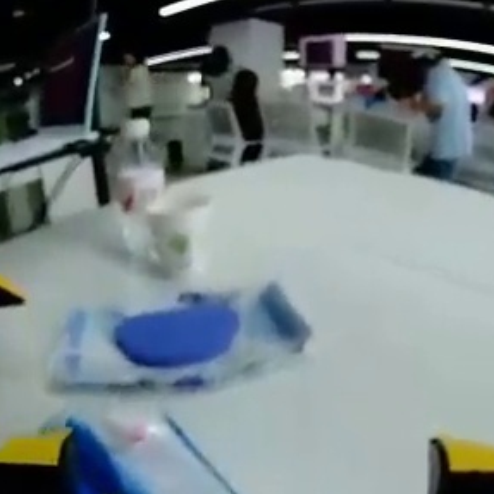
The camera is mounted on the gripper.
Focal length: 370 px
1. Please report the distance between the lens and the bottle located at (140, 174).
16.4 inches
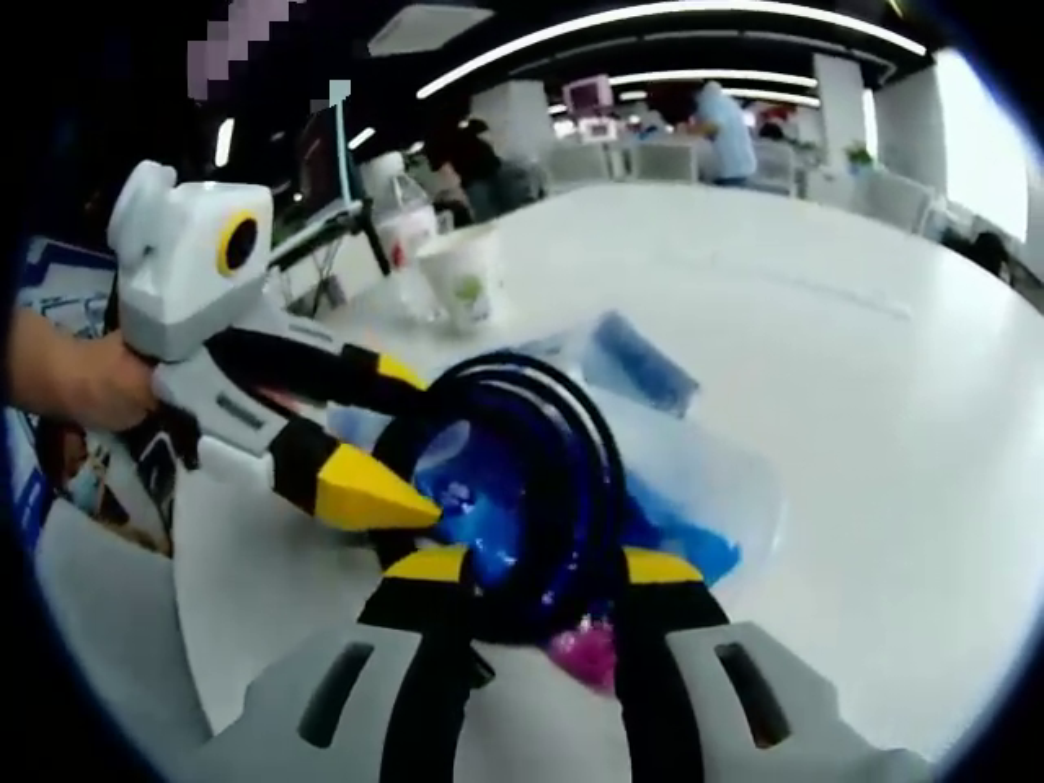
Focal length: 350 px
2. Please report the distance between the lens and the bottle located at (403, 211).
10.5 inches
